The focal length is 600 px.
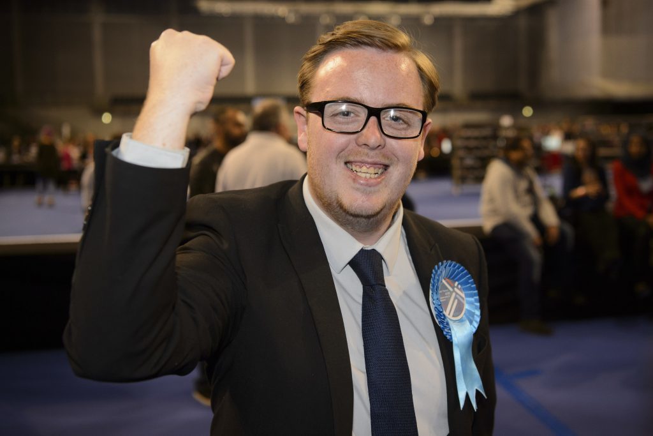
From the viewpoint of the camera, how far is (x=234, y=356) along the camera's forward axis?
110 cm

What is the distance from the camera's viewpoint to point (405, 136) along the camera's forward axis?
1.21 metres

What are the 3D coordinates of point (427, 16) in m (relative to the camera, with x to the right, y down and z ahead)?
(3.68, -7.32, 21.70)

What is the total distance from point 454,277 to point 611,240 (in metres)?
4.14

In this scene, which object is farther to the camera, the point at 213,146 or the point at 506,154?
the point at 506,154

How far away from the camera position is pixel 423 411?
120 cm

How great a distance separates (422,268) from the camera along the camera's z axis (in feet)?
4.42

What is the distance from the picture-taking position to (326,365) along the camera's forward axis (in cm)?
108

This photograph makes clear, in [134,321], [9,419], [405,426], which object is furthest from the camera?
[9,419]

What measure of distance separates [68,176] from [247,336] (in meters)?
15.3

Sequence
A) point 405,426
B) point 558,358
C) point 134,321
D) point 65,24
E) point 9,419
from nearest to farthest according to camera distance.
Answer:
point 134,321, point 405,426, point 9,419, point 558,358, point 65,24

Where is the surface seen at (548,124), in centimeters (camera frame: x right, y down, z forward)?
(820, -343, 2197)

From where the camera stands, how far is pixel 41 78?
20.8 metres

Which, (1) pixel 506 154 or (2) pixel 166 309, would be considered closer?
(2) pixel 166 309

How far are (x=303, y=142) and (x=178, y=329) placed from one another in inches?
23.5

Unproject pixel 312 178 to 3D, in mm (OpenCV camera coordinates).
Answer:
(-30, -83, 1256)

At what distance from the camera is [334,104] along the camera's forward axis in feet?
3.85

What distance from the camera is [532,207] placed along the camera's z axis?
484 centimetres

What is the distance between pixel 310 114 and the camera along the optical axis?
1.23 meters

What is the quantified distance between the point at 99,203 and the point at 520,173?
4.38 metres

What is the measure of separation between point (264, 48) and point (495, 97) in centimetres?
929

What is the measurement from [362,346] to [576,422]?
103 inches
